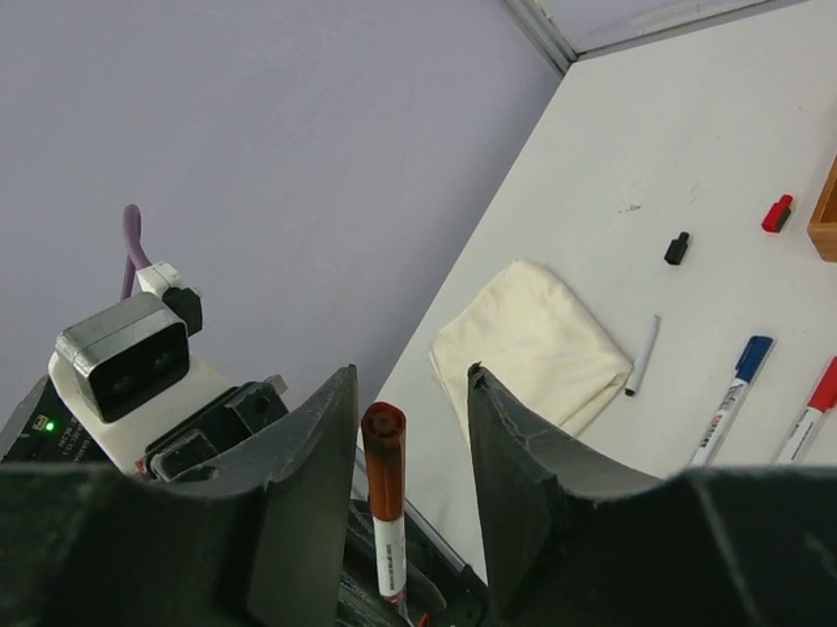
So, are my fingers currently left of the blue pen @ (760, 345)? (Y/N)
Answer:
Y
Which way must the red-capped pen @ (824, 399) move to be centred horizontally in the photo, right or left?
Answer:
left
